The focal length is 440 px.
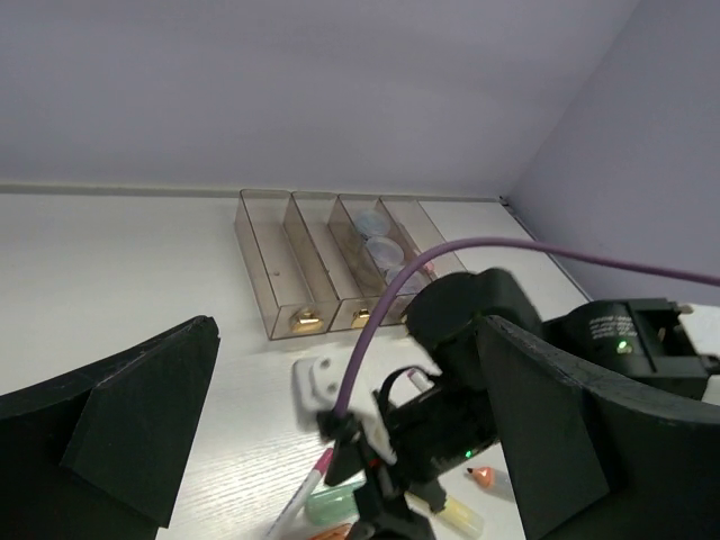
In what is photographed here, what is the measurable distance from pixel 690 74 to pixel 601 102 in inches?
6.00

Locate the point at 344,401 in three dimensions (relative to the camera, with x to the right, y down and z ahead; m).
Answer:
(-0.011, 0.071, 0.252)

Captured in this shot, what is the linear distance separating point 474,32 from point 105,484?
79.9 centimetres

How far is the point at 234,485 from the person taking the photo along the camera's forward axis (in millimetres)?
407

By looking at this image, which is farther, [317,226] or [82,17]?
[317,226]

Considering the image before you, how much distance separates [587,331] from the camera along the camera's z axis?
0.905 feet

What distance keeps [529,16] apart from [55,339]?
32.54 inches

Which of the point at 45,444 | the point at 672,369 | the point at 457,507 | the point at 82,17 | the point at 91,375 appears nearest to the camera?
the point at 45,444

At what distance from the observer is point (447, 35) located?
698 millimetres

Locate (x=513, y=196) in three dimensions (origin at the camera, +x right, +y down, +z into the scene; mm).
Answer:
(363, -194, 1062)

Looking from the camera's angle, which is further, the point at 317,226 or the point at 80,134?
the point at 317,226

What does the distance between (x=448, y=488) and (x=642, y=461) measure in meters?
0.467

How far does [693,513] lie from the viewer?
0.057 meters

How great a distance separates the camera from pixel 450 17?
67.8cm

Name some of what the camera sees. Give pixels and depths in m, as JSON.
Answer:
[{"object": "bins", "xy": [276, 263], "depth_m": 0.627}]

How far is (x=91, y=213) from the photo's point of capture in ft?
1.883

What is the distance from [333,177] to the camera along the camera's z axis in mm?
819

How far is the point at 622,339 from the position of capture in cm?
26.1
